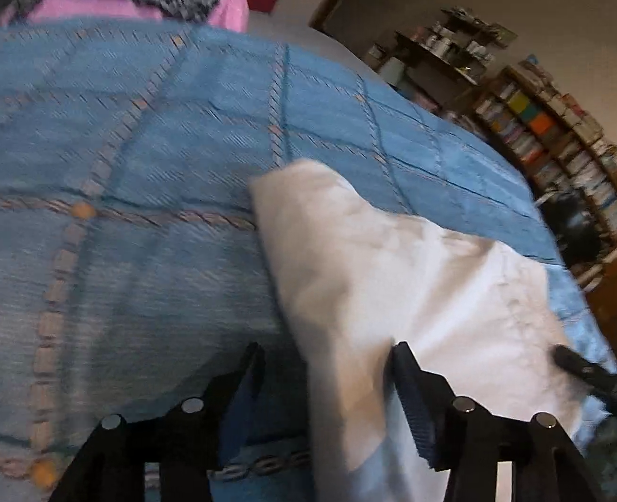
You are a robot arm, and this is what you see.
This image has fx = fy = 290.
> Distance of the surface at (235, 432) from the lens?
7.5 cm
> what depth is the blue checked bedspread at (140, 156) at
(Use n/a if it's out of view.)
15.3 cm
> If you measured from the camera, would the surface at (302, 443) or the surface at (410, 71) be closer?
the surface at (302, 443)
